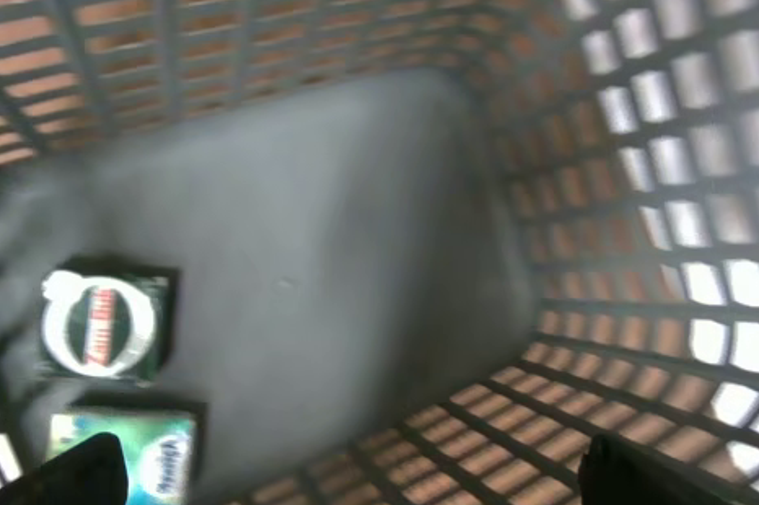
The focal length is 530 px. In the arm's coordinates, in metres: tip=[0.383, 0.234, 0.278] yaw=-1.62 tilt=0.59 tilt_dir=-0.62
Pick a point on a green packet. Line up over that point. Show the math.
Green packet: pixel (108, 297)
Going straight down, the gripper lands at: (209, 342)
Error right in the image ≈ -0.058 m
Error up in the image ≈ 0.028 m
Image right, in the arm's axes = (cos(yaw), sin(yaw)) = (cos(-1.62), sin(-1.62)) = (-0.049, -0.999)
Image up, in the arm's axes = (-sin(yaw), cos(yaw)) = (0.999, -0.049)
Move = error right × image right + error up × image up = -0.058 × (-0.049, -0.999) + 0.028 × (0.999, -0.049) = (0.031, 0.057) m
Goal = tip + move = (0.383, 0.234) + (0.031, 0.057) = (0.414, 0.291) m
Distance to move = √(0.031² + 0.057²) = 0.065 m
Lined up before moving (within 0.02 m)? 0.065 ≥ 0.02, so no
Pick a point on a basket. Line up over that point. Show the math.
Basket: pixel (644, 106)
Going straight down, the gripper lands at: (209, 342)
Error right in the image ≈ 0.212 m
Error up in the image ≈ 0.135 m
Image right, in the arm's axes = (cos(yaw), sin(yaw)) = (cos(-1.62), sin(-1.62)) = (-0.049, -0.999)
Image up, in the arm's axes = (-sin(yaw), cos(yaw)) = (0.999, -0.049)
Move = error right × image right + error up × image up = 0.212 × (-0.049, -0.999) + 0.135 × (0.999, -0.049) = (0.124, -0.218) m
Goal = tip + move = (0.383, 0.234) + (0.124, -0.218) = (0.507, 0.016) m
Distance to move = √(0.124² + (-0.218)²) = 0.251 m
Lined up before moving (within 0.02 m)? 0.251 ≥ 0.02, so no
